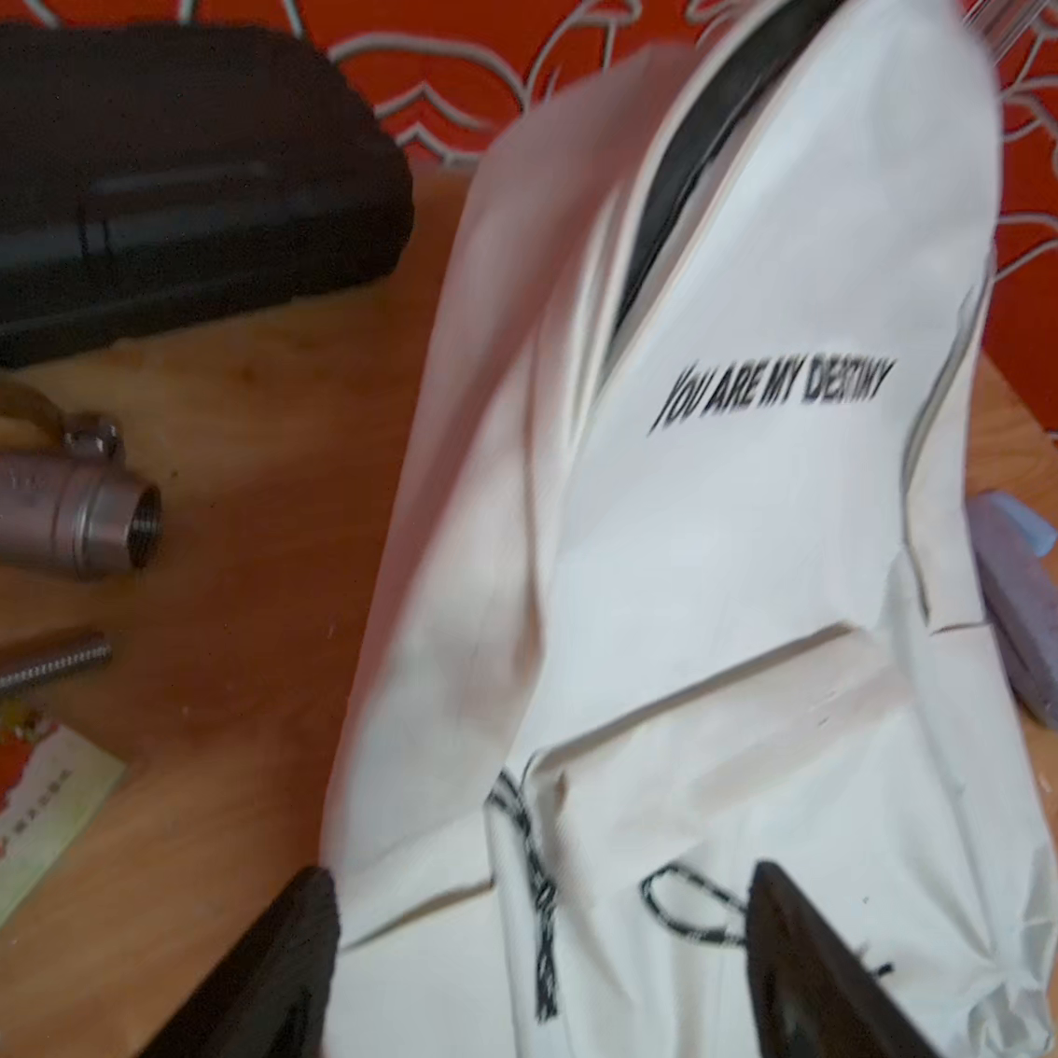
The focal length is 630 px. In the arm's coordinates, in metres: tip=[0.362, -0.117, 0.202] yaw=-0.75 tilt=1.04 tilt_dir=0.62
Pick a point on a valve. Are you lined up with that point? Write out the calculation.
Valve: at (43, 509)
Where the gripper would land if lowered straight down: (409, 923)
Offset right in the picture ≈ -0.143 m
Offset up in the picture ≈ 0.125 m
Picture right, in the arm's axes = (cos(yaw), sin(yaw)) = (cos(-0.75), sin(-0.75)) = (0.732, -0.682)
Picture up, in the arm's axes = (-sin(yaw), cos(yaw)) = (0.682, 0.732)
Move = offset right * picture right + offset up * picture up = -0.143 * (0.732, -0.682) + 0.125 * (0.682, 0.732) = (-0.019, 0.189) m
Target = tip + move = (0.362, -0.117) + (-0.019, 0.189) = (0.343, 0.072) m
Length of the move = sqrt((-0.019)^2 + 0.189^2) = 0.190 m
Lined up (within 0.02 m)? 0.190 >= 0.02, so no
